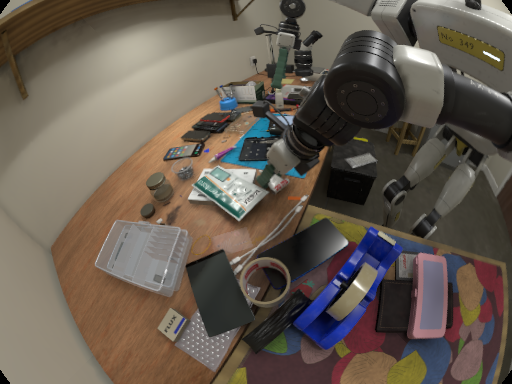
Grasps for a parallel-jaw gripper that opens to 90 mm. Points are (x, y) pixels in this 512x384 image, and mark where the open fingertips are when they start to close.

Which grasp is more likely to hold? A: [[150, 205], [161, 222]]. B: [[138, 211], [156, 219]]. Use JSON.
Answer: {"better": "B", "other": "blocked"}

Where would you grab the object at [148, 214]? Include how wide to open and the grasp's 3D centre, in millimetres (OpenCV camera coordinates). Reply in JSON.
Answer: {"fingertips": [[138, 215], [160, 209]], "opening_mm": 76, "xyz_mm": [-286, 55, 446]}

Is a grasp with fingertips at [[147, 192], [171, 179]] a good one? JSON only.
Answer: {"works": true}

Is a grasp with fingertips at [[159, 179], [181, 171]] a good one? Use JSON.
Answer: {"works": false, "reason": "slips"}

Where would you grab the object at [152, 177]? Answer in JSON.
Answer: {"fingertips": [[148, 195], [170, 179]]}

